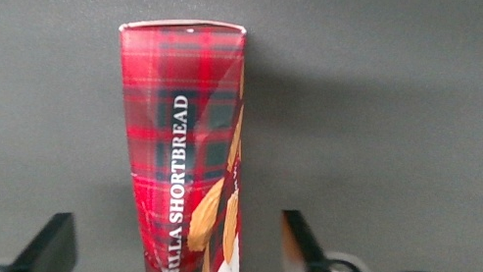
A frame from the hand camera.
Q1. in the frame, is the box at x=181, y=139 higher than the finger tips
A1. Yes

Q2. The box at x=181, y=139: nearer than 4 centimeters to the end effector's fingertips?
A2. No

